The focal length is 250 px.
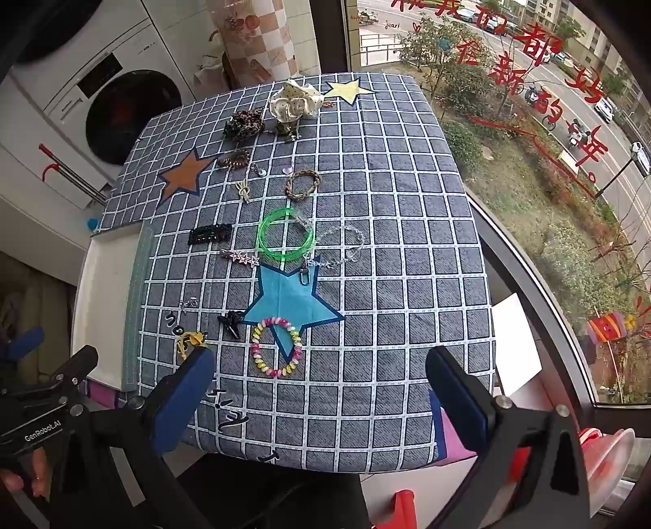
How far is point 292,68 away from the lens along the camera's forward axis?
625mm

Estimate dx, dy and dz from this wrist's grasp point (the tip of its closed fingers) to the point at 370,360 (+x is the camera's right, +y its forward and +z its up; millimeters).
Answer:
(60, 151, -61)

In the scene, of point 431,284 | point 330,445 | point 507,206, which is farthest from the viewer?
point 507,206

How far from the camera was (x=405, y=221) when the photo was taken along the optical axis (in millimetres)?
329

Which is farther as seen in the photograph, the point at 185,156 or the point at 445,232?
the point at 185,156

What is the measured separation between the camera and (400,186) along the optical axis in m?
0.347

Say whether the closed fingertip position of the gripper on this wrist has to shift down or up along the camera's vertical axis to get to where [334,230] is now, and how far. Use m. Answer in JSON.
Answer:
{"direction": "up", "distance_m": 0.101}

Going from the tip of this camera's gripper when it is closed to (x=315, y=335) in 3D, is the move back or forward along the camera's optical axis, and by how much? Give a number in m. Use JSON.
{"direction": "forward", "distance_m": 0.169}

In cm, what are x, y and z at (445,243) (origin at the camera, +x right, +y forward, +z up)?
(17.3, 31.1, 4.7)

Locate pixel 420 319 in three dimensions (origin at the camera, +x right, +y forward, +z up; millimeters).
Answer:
(125, 287, -51)

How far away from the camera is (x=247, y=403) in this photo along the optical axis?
281mm

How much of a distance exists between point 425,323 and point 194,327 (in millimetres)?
309

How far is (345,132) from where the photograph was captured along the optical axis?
0.396 meters

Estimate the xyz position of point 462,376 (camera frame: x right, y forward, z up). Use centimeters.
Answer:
(5.4, 7.9, -3.7)

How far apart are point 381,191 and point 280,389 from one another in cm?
30.5

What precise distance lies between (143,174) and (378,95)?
562mm

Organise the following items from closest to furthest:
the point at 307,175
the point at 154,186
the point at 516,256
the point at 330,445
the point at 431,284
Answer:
the point at 330,445 → the point at 431,284 → the point at 307,175 → the point at 154,186 → the point at 516,256

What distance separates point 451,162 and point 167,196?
52.6 centimetres

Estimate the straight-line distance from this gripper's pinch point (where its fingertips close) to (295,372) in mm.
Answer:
178

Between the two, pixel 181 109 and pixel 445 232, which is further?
pixel 181 109

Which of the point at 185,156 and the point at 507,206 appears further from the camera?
the point at 507,206

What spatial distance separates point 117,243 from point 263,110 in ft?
1.382

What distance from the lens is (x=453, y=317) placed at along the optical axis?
11.06 inches

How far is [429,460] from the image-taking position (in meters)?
0.229

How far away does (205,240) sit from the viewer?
13.94 inches

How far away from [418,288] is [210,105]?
0.656m

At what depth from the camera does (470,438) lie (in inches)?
2.40
